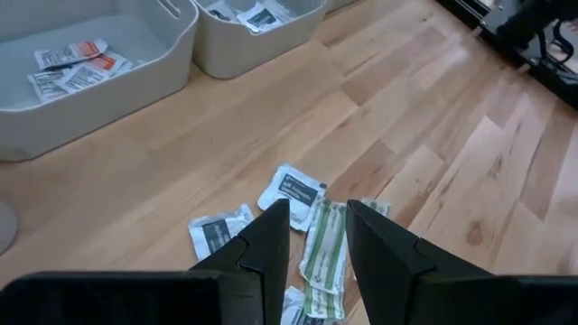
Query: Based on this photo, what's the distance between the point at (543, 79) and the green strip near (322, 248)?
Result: 22.0 inches
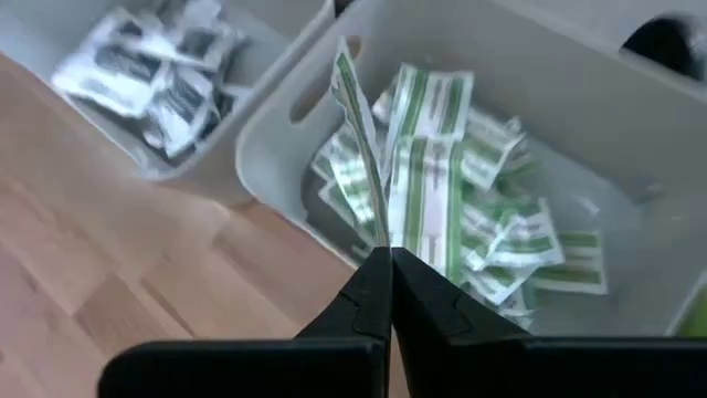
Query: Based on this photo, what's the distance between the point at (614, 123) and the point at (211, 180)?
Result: 7.9 inches
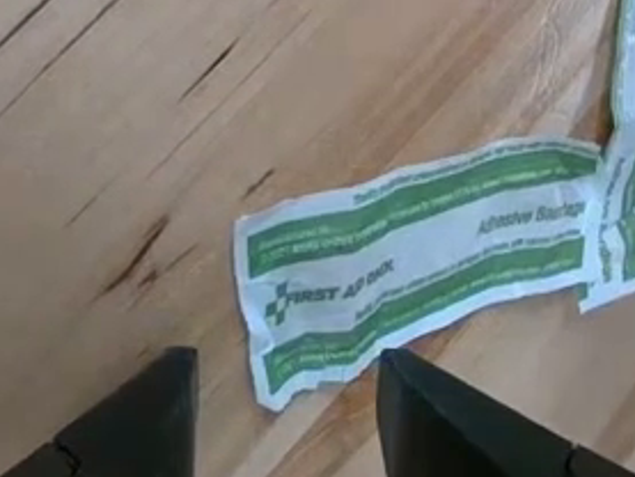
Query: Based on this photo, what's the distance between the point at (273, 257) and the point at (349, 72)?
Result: 1.1 inches
